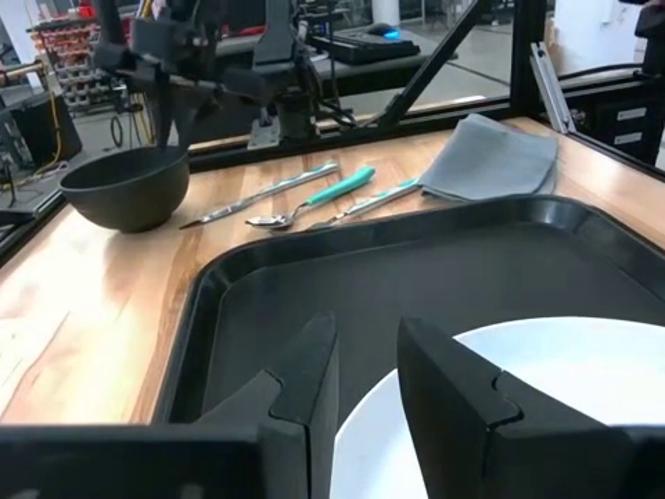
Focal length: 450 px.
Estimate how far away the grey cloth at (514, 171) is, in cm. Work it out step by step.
Physical size ~ 12.6 cm
Edge pixels: (442, 151), (554, 183)
Size in the image = sqrt((554 - 442)**2 + (183 - 151)**2) = 116 px
Depth = focal length * physical size / size in the image = 450 * 12.6 / 116 = 48.9 cm
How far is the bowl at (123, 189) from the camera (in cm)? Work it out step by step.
Physical size ~ 13.4 cm
Edge pixels: (71, 203), (188, 180)
Size in the image = sqrt((188 - 71)**2 + (203 - 180)**2) = 119 px
Depth = focal length * physical size / size in the image = 450 * 13.4 / 119 = 50.7 cm
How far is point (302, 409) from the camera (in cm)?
6.3
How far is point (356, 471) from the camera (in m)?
0.214
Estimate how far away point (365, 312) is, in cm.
35.1
